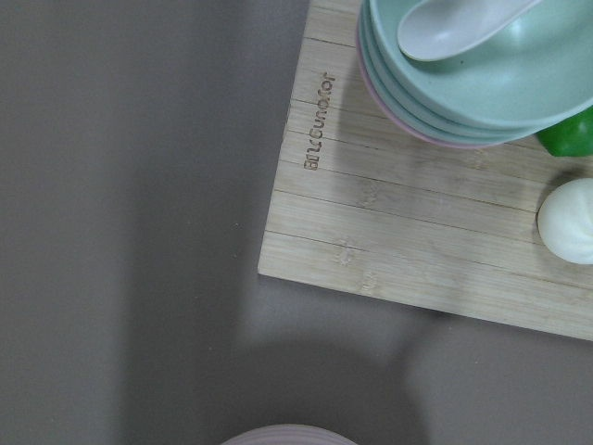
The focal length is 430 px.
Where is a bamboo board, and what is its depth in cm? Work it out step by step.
Pixel: (404, 220)
Edge pixels: (285, 132), (556, 187)
Size in the image = sqrt((556 - 285)**2 + (187 - 132)**2) = 277 px
Actual size ~ 20.3 cm
Distance = focal length * actual size / size in the image = 430 * 20.3 / 277 = 31.5 cm
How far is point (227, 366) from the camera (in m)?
0.342
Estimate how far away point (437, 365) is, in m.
0.337
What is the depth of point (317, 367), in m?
0.340
